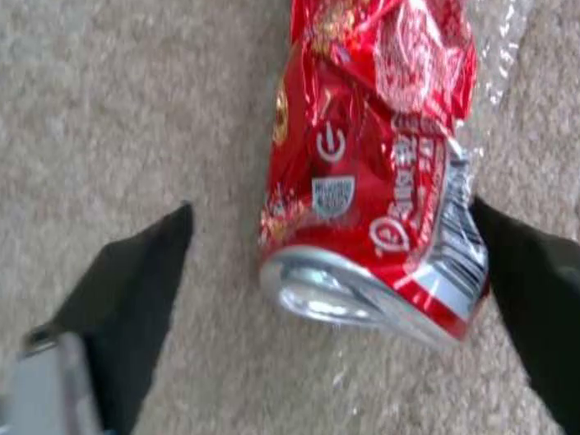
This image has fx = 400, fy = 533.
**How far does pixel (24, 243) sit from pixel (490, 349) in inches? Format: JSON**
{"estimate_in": 7}

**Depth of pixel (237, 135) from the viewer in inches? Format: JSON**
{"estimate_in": 6}

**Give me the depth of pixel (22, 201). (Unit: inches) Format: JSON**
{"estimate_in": 6}

